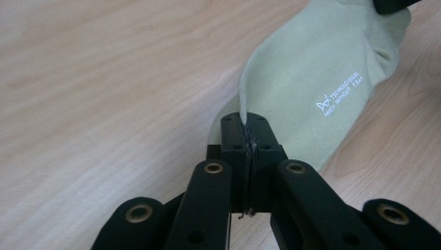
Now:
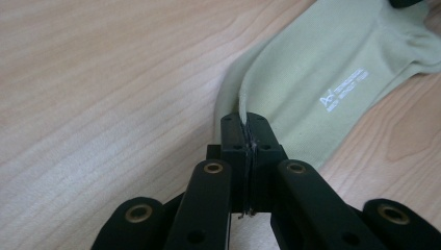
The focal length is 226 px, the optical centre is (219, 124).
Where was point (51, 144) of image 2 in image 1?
[94, 172]
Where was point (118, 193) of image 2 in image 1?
hidden
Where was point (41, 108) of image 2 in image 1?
[87, 148]
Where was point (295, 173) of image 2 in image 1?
on the gripper
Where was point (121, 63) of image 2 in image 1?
[139, 113]
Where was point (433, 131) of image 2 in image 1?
[370, 153]
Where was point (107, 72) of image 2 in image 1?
[130, 121]
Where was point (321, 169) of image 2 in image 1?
hidden
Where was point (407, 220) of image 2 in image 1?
on the gripper
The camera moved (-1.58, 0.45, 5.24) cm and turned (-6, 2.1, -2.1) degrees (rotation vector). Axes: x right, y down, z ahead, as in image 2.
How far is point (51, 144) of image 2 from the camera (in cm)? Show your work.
Match in image 1: (94, 172)
Lens distortion: small
With the camera's turn undone = (94, 172) rotated by (6, -2.1, 2.1) degrees = (84, 144)
Disparity in x = 84 - 51 = 33 px
Pixels from centre = 84 - 219 = -135 px
Depth = (focal length * move right - pixels from centre * move ahead) / disparity = (226 * (-1.58) - (-135) * 5.24) / 33 = (-357.08 - (-707.4)) / 33 = 350.32 / 33 = 10.6 cm
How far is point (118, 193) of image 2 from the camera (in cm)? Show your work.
Match in image 1: hidden, so can't triangulate
Estimated depth: about 10.3 cm
